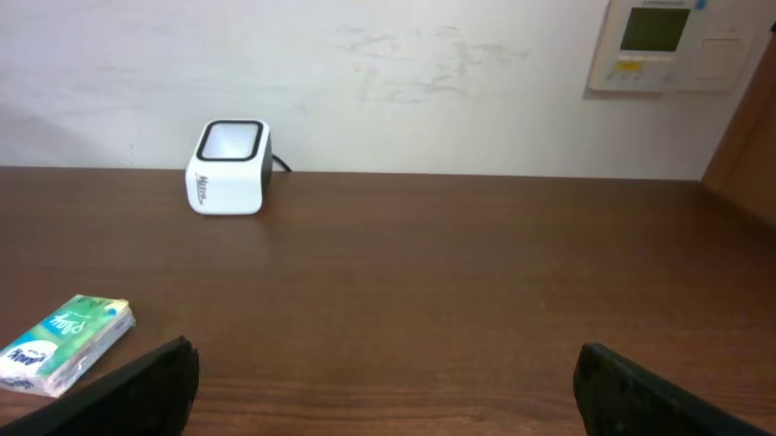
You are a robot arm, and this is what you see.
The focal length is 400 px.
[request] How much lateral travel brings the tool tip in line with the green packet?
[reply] Left: 0.226 meters
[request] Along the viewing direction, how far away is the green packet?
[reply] 0.260 meters
